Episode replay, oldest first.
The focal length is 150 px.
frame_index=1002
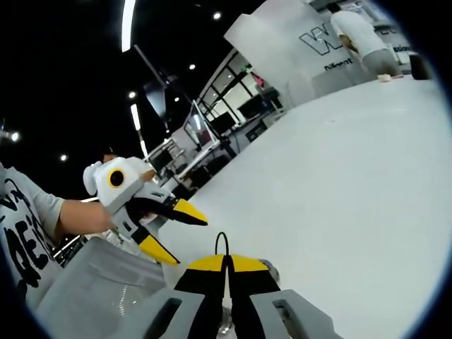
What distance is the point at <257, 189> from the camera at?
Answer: 31 cm
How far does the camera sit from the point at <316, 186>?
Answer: 20 cm
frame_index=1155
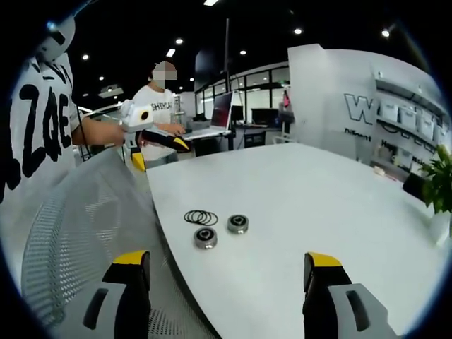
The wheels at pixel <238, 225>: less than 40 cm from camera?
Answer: Yes
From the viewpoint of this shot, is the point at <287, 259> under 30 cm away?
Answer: Yes
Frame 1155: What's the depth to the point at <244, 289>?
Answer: 16 cm
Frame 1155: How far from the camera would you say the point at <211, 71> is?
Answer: 60 cm
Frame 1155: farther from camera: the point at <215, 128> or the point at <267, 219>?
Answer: The point at <215, 128>
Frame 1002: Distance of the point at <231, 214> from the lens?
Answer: 30 cm
